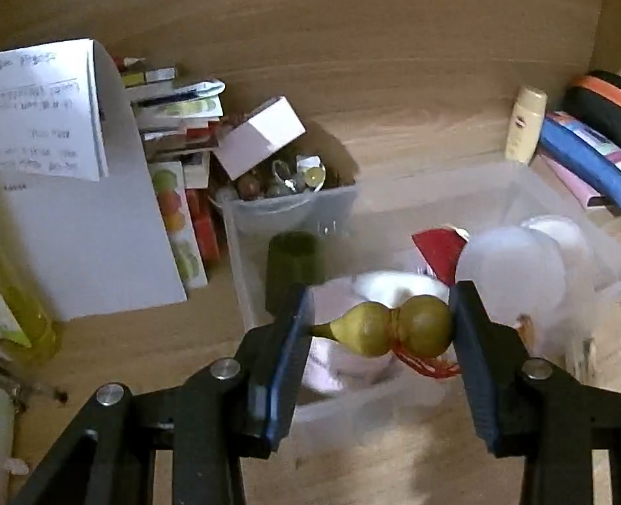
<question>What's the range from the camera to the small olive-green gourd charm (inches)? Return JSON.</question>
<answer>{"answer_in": 4.4}</answer>
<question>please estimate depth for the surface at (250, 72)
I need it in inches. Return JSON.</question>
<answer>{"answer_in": 13.2}</answer>
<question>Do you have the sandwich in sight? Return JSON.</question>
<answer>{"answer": false}</answer>
